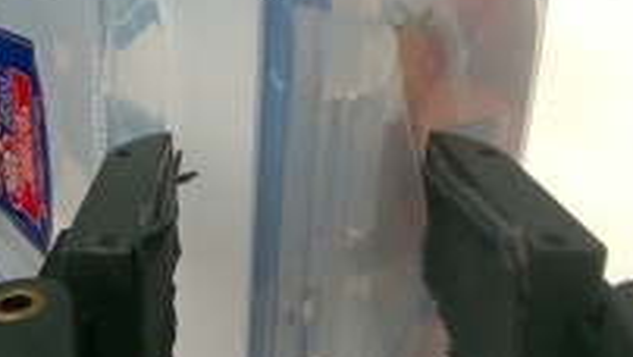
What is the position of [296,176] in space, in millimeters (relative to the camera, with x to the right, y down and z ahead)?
(-3, 0, 88)

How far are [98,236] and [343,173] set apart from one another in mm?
34

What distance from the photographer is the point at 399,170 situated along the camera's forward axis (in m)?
0.099

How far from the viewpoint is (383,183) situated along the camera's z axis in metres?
0.097

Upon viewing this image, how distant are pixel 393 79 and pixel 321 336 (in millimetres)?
38

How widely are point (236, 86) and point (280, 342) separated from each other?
36 mm

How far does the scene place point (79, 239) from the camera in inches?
2.77

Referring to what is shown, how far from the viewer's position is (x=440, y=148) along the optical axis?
0.099 meters

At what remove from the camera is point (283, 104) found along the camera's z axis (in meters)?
0.085

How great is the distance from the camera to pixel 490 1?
112 mm

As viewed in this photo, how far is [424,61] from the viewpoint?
10.2cm

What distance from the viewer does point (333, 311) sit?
0.098m

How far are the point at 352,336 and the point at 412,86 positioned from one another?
0.124 ft

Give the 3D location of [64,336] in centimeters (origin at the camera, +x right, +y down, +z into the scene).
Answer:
(-2.3, 1.4, 5.9)

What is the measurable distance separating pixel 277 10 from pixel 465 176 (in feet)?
0.108

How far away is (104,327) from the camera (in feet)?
0.229

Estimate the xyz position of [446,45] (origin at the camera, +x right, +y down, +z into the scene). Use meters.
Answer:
(0.019, -0.020, 0.105)
